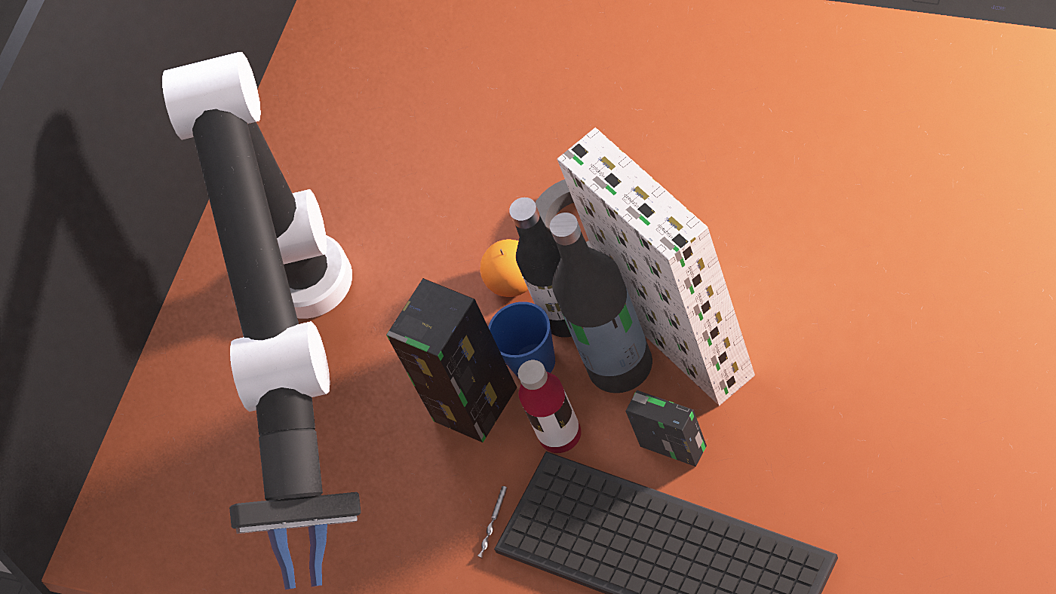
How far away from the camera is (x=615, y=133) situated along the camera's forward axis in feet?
10.437

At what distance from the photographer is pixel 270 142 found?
129.74 inches

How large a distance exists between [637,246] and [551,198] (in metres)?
0.380

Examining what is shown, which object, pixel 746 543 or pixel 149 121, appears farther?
pixel 149 121

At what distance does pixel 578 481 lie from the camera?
9.609 feet

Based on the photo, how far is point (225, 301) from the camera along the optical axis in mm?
3186

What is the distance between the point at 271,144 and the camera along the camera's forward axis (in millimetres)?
3293

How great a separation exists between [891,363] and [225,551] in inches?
30.88

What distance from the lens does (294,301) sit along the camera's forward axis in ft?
10.234

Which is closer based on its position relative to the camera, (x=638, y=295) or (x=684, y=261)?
(x=684, y=261)

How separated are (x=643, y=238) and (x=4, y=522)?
31.66 inches

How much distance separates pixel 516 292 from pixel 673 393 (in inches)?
8.97

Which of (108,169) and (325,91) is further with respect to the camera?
(325,91)

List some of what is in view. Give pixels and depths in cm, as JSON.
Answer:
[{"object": "bottle", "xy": [547, 408], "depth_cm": 288.7}, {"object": "keyboard", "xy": [649, 540], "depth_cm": 287.1}]

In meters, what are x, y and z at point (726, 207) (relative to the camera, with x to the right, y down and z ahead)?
(0.232, -0.105, 3.091)

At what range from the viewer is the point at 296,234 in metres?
3.031

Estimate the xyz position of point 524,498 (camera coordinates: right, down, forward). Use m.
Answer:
(-0.004, 0.225, 2.936)

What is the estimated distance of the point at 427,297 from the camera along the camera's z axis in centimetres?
287.5
